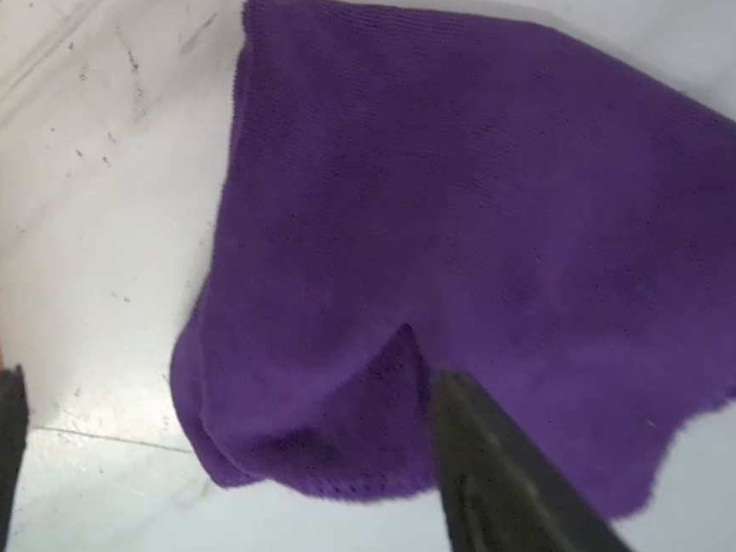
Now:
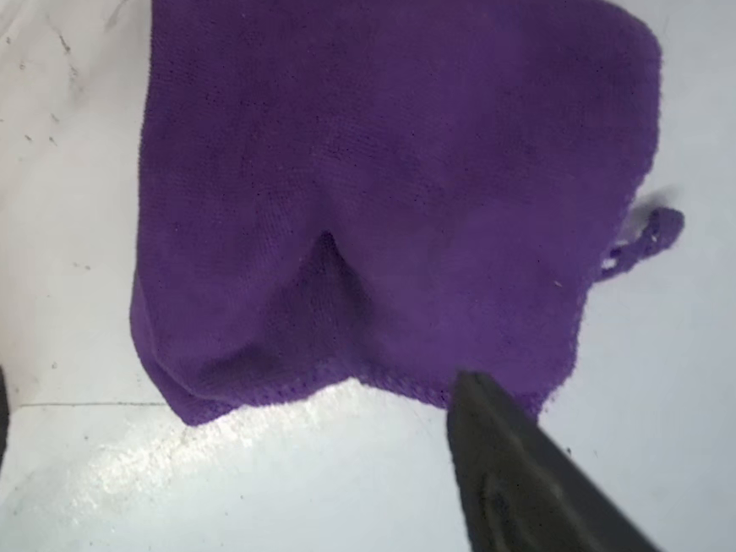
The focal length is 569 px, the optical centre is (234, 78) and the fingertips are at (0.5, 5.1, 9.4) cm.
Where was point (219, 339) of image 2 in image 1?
[277, 420]
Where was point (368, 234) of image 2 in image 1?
[469, 353]
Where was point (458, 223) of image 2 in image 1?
[569, 357]
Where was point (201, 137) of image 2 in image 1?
[288, 206]
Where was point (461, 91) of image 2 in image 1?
[587, 210]
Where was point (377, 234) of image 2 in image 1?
[479, 355]
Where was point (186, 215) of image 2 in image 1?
[264, 290]
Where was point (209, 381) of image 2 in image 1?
[259, 459]
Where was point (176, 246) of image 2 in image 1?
[249, 323]
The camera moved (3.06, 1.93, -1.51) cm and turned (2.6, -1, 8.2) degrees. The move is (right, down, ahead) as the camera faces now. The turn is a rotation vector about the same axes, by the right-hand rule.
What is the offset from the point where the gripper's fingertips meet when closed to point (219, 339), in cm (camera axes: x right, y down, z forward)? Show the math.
In image 1: (277, 420)
Lens distortion: small
Without the rotation = (277, 420) rotated by (-2.6, 1, -8.2) degrees = (340, 446)
Parallax in x = 340 - 219 = 121 px
Pixels from centre = 340 - 234 = 106 px
Depth = (focal length * move right - pixels from centre * move ahead) / parallax = (569 * 3.06 - 106 * (-1.51)) / 121 = (1741.14 - (-160.06)) / 121 = 1901.2 / 121 = 15.7 cm
Right of the camera ~ -0.4 cm
Down from the camera ~ 6.7 cm
Offset = (right, down, depth) - fingertips = (-0.4, 6.7, 15.7) - (0.5, 5.1, 9.4) = (-0.9, 1.6, 6.3) cm
Would the fingertips close on that exact spot? no
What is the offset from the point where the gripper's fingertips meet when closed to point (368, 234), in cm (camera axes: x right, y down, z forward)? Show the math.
In image 1: (469, 353)
Lens distortion: small
Without the rotation = (469, 353) rotated by (-2.6, 1, -8.2) degrees = (526, 349)
Parallax in x = 526 - 368 = 158 px
Pixels from centre = 526 - 234 = 292 px
Depth = (focal length * move right - pixels from centre * move ahead) / parallax = (569 * 3.06 - 292 * (-1.51)) / 158 = (1741.14 - (-440.92)) / 158 = 2182.06 / 158 = 13.8 cm
Right of the camera ~ 3.2 cm
Down from the camera ~ 3.5 cm
Offset = (right, down, depth) - fingertips = (3.2, 3.5, 13.8) - (0.5, 5.1, 9.4) = (2.7, -1.6, 4.4) cm
Would the fingertips close on that exact spot? no
